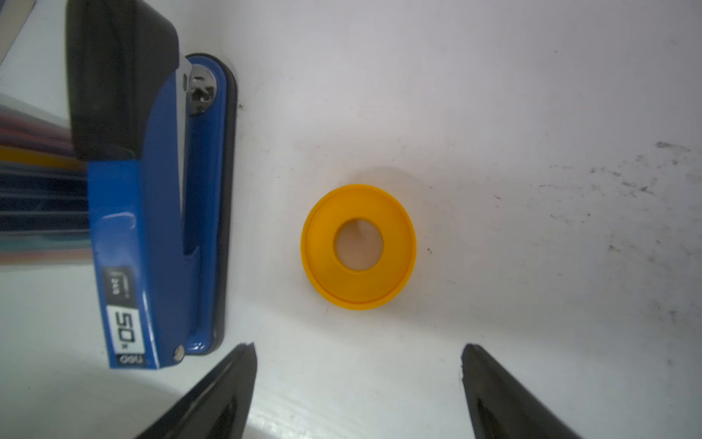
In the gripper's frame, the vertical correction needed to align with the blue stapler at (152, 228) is 1.6 inches up.
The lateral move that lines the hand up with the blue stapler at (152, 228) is 3.2 inches to the left.
